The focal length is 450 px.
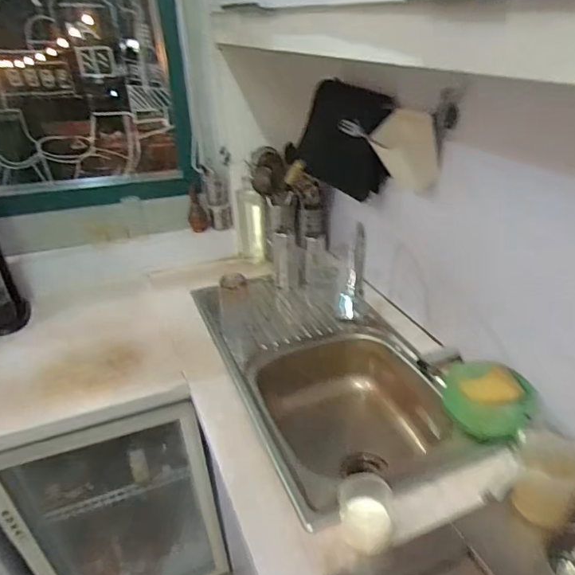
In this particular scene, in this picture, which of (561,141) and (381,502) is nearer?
(381,502)

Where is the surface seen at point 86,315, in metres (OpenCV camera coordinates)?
(-0.599, 0.095, 1.428)

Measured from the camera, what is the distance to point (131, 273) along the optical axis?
1519 mm

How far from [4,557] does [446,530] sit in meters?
1.21

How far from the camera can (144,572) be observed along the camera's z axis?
1388 millimetres

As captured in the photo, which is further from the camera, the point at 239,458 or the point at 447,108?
the point at 447,108

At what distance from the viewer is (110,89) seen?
1.41 metres

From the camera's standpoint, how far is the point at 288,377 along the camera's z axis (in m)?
1.11

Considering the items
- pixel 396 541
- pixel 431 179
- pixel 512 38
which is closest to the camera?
pixel 512 38

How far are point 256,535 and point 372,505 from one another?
0.18 m

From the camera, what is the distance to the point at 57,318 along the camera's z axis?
54.39 inches

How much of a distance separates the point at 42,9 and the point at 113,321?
0.80 metres

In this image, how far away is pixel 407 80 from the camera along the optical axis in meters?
1.06

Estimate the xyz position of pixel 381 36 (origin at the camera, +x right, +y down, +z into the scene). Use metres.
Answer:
(0.124, -0.319, 0.623)

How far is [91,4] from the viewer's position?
4.302 ft

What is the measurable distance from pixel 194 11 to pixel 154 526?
4.878 ft

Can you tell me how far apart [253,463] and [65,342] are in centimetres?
85.7

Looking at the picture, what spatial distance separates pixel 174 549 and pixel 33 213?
43.38 inches

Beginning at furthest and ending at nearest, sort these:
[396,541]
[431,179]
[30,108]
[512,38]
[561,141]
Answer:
[30,108] → [431,179] → [561,141] → [396,541] → [512,38]

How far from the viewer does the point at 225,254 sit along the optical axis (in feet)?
5.16

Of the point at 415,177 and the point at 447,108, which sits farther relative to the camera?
the point at 415,177

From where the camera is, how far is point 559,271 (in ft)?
2.52

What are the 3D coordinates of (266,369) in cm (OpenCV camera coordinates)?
(-4.8, 20.2, 108.9)
